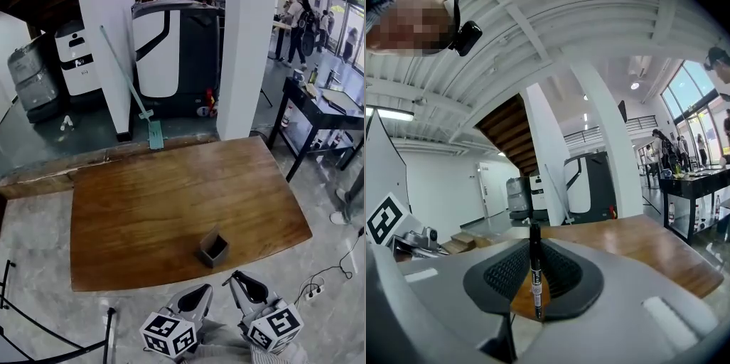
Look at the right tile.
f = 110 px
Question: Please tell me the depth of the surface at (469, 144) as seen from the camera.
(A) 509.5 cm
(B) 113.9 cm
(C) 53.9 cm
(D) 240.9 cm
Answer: D

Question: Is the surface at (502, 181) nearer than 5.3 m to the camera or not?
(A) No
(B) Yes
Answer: B

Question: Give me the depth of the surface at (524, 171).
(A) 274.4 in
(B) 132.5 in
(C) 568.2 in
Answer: B

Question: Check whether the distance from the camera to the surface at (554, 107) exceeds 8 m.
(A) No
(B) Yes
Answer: A

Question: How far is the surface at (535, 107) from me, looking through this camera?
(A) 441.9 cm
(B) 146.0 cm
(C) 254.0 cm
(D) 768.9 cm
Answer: B

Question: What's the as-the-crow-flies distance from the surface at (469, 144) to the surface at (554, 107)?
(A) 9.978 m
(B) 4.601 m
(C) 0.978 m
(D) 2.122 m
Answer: B

